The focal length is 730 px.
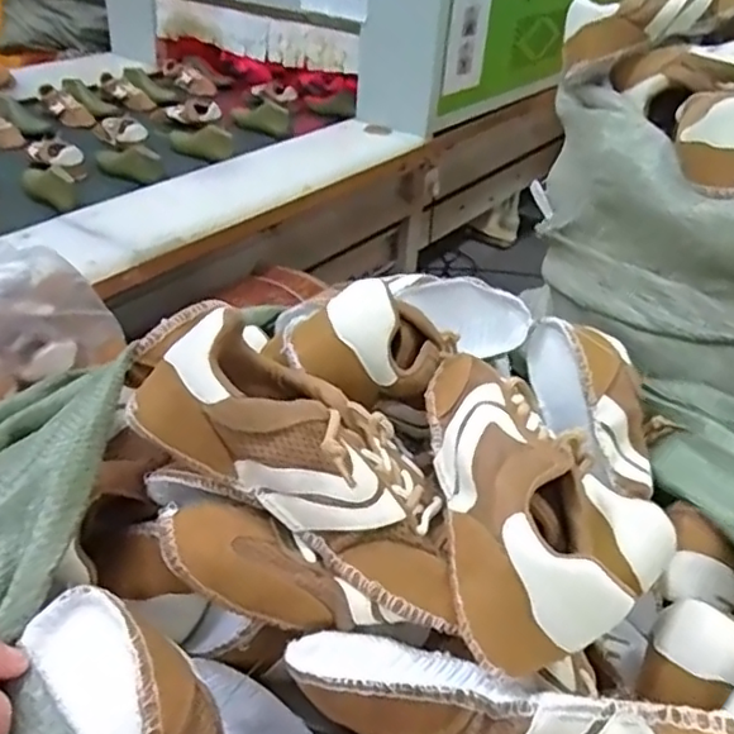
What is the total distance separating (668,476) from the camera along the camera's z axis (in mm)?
538

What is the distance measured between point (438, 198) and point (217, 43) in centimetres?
89.6

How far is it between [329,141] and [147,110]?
1.903 feet

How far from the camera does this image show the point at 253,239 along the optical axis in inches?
64.38

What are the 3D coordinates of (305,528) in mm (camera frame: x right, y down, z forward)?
(-31, 83, 372)

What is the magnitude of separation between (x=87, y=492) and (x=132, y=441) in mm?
56

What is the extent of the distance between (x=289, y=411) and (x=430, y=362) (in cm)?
15.8

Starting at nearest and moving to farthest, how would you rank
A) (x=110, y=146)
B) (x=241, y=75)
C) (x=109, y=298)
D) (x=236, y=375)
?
(x=236, y=375) → (x=109, y=298) → (x=110, y=146) → (x=241, y=75)

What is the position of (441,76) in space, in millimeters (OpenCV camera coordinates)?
(201, -790, 1977)

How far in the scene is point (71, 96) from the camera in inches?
78.62

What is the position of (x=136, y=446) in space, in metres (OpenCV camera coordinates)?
(-0.130, 0.044, 0.409)

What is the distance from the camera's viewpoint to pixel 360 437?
1.297 ft

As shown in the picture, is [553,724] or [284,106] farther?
[284,106]

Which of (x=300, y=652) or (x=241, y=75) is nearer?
(x=300, y=652)

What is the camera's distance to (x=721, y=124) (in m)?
0.57

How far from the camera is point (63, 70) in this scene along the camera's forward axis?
2.21 m

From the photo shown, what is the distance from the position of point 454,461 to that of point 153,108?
1987 millimetres

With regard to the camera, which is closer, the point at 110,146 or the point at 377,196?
the point at 110,146

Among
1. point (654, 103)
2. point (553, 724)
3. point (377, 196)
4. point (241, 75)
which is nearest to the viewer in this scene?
point (553, 724)

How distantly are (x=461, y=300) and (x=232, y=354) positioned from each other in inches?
9.80

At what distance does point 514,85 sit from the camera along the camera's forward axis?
7.811 feet

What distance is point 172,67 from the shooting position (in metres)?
2.44

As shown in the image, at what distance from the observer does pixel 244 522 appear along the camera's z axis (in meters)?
0.37
